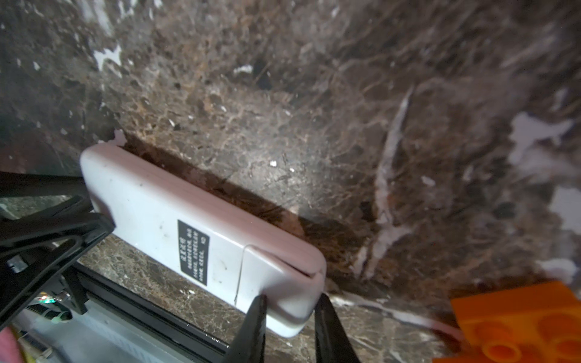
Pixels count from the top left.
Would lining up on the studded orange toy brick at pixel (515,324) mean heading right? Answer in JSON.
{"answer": true}
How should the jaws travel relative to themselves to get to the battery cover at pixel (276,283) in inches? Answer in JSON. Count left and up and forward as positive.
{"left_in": 0.1, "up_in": 0.7, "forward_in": -0.1}
